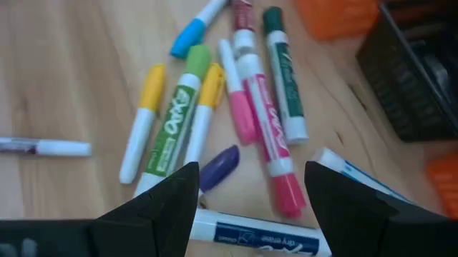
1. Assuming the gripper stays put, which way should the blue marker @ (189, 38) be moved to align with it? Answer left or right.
right
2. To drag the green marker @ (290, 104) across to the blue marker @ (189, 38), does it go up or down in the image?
up
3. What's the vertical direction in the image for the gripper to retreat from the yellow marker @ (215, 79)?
down
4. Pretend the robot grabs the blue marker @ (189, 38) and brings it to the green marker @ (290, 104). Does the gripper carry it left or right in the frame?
right
